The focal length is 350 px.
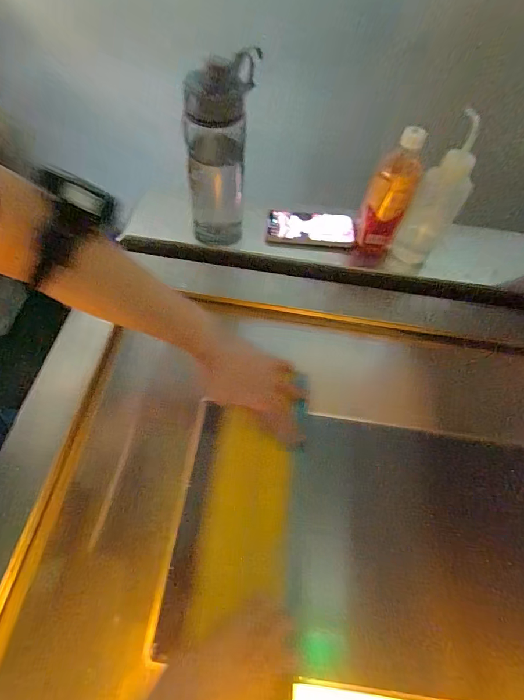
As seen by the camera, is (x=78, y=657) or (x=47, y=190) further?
(x=78, y=657)

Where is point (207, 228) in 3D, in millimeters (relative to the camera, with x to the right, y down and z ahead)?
(-101, -223, 655)

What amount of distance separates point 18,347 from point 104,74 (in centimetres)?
104.9

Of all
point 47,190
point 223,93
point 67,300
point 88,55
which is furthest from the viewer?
point 88,55

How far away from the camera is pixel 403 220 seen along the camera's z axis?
0.621 metres

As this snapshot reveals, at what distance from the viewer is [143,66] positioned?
3.225 ft

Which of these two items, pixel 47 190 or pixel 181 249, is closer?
pixel 47 190

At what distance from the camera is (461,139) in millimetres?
530

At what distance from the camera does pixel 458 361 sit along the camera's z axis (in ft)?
2.032

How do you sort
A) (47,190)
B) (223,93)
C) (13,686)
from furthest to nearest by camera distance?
(13,686)
(223,93)
(47,190)

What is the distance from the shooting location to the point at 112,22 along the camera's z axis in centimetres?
92.3

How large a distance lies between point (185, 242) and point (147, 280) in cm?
26.3

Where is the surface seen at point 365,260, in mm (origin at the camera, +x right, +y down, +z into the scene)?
(186, -161, 652)

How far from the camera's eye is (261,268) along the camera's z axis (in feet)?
2.117

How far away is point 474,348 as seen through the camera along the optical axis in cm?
61.2

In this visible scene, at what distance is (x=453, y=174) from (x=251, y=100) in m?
0.345

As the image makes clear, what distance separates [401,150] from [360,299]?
0.228 meters

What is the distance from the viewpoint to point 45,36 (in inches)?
41.96

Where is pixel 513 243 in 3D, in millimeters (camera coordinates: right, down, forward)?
(425, -179, 618)

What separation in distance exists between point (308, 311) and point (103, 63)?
1113 mm

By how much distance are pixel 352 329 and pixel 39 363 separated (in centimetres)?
49.3

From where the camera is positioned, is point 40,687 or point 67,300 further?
point 40,687

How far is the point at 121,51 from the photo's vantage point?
3.404 ft
